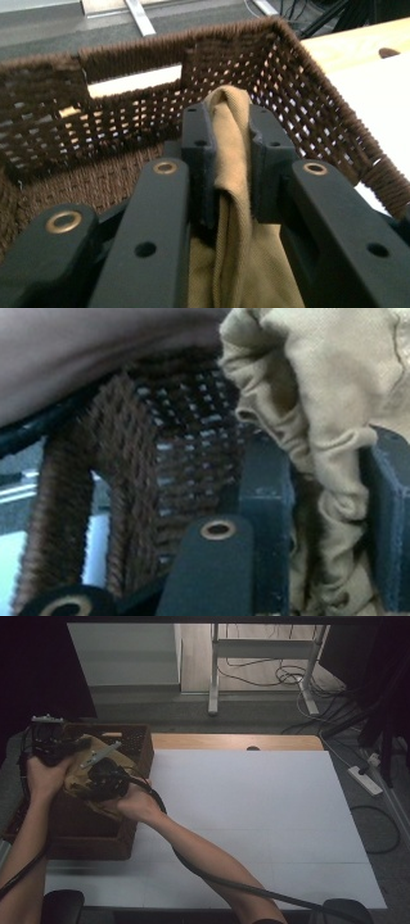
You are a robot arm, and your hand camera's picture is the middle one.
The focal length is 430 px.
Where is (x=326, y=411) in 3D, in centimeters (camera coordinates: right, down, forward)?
(2.4, -1.0, 8.2)

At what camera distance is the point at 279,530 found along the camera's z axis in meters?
0.08

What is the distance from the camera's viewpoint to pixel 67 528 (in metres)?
0.17

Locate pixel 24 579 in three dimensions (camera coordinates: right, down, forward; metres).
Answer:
(-0.056, 0.037, 0.150)

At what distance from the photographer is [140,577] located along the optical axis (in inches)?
8.99

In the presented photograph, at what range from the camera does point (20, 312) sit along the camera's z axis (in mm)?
157

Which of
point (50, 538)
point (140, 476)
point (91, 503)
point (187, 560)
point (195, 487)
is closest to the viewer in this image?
point (187, 560)

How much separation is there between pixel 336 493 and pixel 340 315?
0.119ft

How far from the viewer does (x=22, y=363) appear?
17.0cm

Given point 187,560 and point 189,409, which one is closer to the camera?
point 187,560

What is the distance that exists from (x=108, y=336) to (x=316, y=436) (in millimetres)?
106

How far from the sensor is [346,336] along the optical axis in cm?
8.1

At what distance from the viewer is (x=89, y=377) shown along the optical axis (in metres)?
0.19

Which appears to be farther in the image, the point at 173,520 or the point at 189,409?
the point at 189,409

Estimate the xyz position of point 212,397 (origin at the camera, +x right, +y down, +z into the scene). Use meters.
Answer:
(0.006, -0.046, 0.304)

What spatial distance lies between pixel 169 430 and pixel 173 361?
0.06m

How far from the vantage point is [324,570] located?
8.9 centimetres

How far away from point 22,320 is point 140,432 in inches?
4.89

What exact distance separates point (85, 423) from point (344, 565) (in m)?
0.15

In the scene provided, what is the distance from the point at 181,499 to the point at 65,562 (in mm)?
125

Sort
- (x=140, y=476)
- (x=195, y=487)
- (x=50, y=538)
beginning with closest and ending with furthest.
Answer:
(x=50, y=538)
(x=140, y=476)
(x=195, y=487)

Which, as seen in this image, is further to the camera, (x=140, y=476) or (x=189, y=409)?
(x=189, y=409)

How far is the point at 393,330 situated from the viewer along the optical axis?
86 mm
